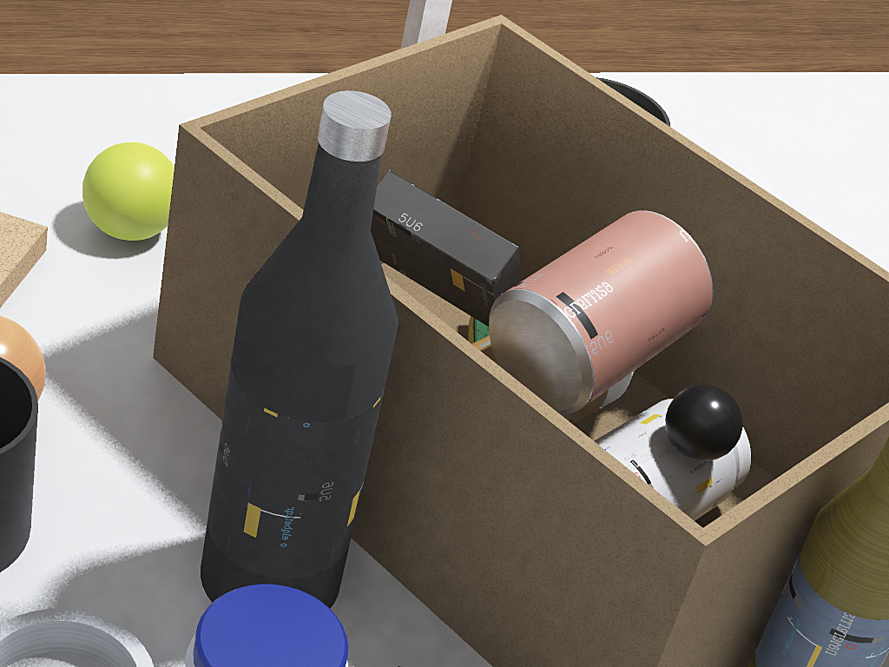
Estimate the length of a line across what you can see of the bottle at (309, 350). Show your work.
Real size ≈ 7.4 cm
Endpoints: (234, 339), (389, 362)
Apparent size = sqrt((389 - 234)^2 + (362 - 339)^2) = 157 px
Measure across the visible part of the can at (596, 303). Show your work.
Real size ≈ 7.3 cm
Endpoints: (564, 254), (639, 367)
Apparent size = sqrt((639 - 564)^2 + (367 - 254)^2) = 136 px
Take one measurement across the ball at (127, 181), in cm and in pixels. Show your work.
Real size ≈ 6.1 cm
Endpoints: (121, 238), (132, 142)
Apparent size = sqrt((132 - 121)^2 + (238 - 142)^2) = 97 px
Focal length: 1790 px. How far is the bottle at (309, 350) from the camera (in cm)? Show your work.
Distance from the camera = focal length * real size / apparent size = 1790 * 7.4 / 157 = 84.4 cm
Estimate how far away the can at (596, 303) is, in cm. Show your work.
Distance from the camera = focal length * real size / apparent size = 1790 * 7.3 / 136 = 96.1 cm
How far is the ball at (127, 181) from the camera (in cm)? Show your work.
Distance from the camera = focal length * real size / apparent size = 1790 * 6.1 / 97 = 112.6 cm
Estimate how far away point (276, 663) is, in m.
0.799
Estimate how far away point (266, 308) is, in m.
0.824
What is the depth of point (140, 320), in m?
1.108
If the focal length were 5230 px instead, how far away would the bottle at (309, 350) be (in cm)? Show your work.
Distance from the camera = focal length * real size / apparent size = 5230 * 7.4 / 157 = 246.5 cm
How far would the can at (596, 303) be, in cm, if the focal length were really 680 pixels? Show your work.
Distance from the camera = focal length * real size / apparent size = 680 * 7.3 / 136 = 36.5 cm
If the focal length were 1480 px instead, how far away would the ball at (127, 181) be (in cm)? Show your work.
Distance from the camera = focal length * real size / apparent size = 1480 * 6.1 / 97 = 93.1 cm
